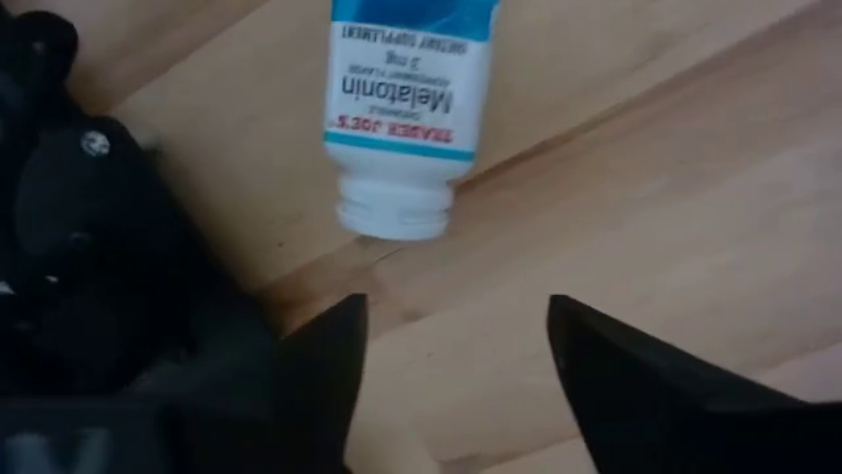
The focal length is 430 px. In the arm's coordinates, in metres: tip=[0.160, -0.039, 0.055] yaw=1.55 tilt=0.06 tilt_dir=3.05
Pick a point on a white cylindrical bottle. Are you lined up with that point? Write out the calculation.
White cylindrical bottle: pixel (408, 80)
Spot straight below the gripper: (448, 237)
Error right in the picture ≈ -0.013 m
Error up in the picture ≈ 0.060 m
Picture right, in the arm's axes = (cos(yaw), sin(yaw)) = (cos(1.55), sin(1.55)) = (0.021, 1.000)
Picture up, in the arm's axes = (-sin(yaw), cos(yaw)) = (-1.000, 0.021)
Move = error right × picture right + error up × picture up = -0.013 × (0.021, 1.000) + 0.060 × (-1.000, 0.021) = (-0.060, -0.012) m
New position = tip + move = (0.160, -0.039) + (-0.060, -0.012) = (0.100, -0.051) m
Length of the move = √((-0.060)² + (-0.012)²) = 0.061 m
Lined up (within 0.02 m)? 0.061 ≥ 0.02, so no
